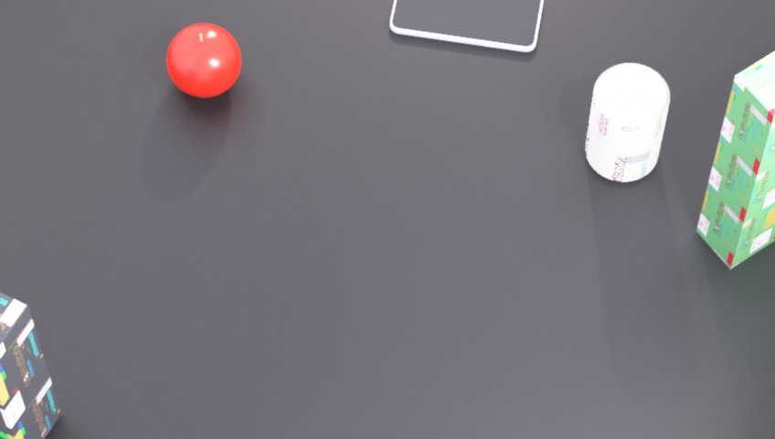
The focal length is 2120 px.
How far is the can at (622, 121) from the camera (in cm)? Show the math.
Real size ≈ 7.2 cm
Opposite edges: (590, 115), (663, 129)
Size in pixels = √((663 - 590)² + (129 - 115)²) = 74 px
Depth = focal length × real size / size in pixels = 2120 × 7.2 / 74 = 206.3 cm
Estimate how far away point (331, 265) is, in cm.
208.0
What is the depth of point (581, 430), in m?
1.990
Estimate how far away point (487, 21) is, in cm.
222.1
